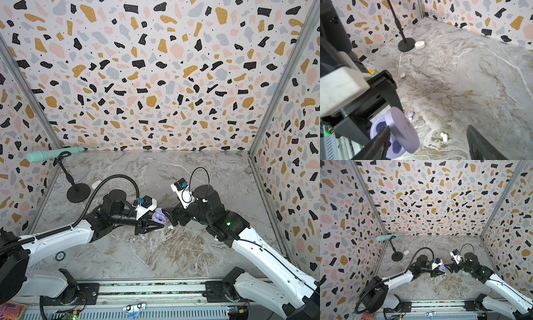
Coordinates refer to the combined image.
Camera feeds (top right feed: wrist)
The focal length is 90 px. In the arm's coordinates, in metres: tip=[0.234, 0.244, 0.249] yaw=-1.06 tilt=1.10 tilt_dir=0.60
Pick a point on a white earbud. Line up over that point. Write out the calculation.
White earbud: pixel (444, 137)
Spot straight below the gripper: (440, 142)
Error right in the picture ≈ 0.015 m
Error up in the picture ≈ 0.011 m
Picture right, in the arm's axes = (cos(yaw), sin(yaw)) = (cos(-1.06), sin(-1.06)) = (0.489, -0.872)
Picture up, in the arm's axes = (-sin(yaw), cos(yaw)) = (0.872, 0.489)
Move = error right × picture right + error up × picture up = 0.015 × (0.489, -0.872) + 0.011 × (0.872, 0.489) = (0.017, -0.008) m
Goal = tip + move = (0.234, 0.244) + (0.017, -0.008) = (0.251, 0.236) m
Length of the move = √(0.017² + (-0.008)²) = 0.019 m
Lined up before the move (within 0.02 m)? 0.019 < 0.02, so yes
